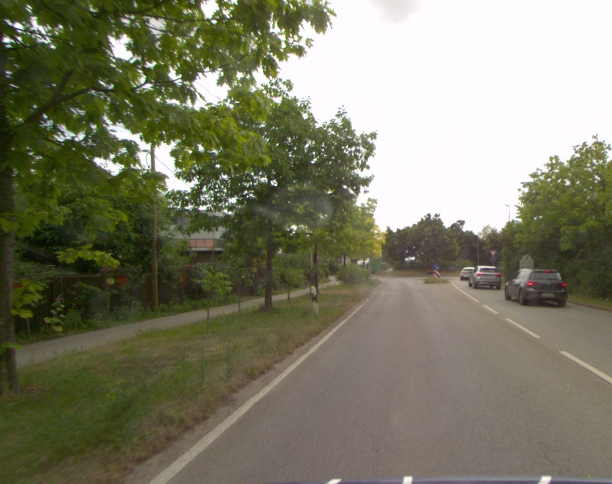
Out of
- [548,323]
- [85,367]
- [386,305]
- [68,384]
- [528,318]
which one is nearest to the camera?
[68,384]

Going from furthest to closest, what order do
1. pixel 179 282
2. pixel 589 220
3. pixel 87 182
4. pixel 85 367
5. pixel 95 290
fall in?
pixel 589 220 → pixel 179 282 → pixel 95 290 → pixel 85 367 → pixel 87 182

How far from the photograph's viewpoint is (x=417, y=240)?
6006 cm

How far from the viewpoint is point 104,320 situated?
14998mm

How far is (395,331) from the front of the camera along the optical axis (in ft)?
33.2

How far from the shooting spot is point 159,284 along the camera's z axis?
18257mm

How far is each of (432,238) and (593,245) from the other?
38.9m

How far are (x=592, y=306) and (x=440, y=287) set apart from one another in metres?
14.8

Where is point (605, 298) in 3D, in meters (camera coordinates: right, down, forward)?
(13.74, 2.51, 15.90)

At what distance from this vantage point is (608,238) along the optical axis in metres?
17.7

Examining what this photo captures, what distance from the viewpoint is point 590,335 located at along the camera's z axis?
8.34 m

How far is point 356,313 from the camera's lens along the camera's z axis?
1465cm

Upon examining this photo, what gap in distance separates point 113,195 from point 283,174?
6.18m

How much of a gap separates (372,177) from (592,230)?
12042 mm

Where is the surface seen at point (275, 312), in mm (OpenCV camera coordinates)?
(-838, 2359, 14105)

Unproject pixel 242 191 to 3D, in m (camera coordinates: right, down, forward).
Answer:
(-1.70, -1.49, 13.44)

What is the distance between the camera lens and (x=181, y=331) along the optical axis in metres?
12.3

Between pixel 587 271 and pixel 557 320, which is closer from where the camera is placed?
pixel 557 320

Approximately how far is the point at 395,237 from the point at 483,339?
195 ft

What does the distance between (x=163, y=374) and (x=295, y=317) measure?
21.4 feet

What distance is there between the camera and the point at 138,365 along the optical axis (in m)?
7.71

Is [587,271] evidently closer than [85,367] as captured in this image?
No

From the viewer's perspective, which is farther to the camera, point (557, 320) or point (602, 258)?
point (602, 258)
